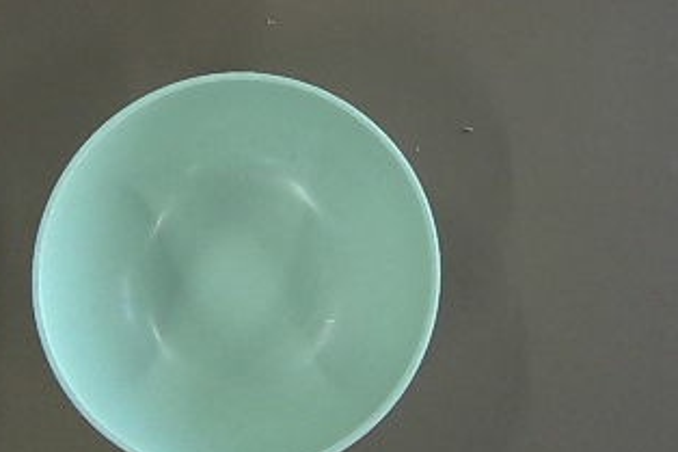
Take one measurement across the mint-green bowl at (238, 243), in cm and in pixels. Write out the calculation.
Physical size ≈ 13.3 cm
Edge pixels: (35, 277), (439, 277)
Size in pixels = 439 - 35 = 404 px
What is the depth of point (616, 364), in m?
0.386
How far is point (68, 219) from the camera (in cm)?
34.2
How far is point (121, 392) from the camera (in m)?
0.348
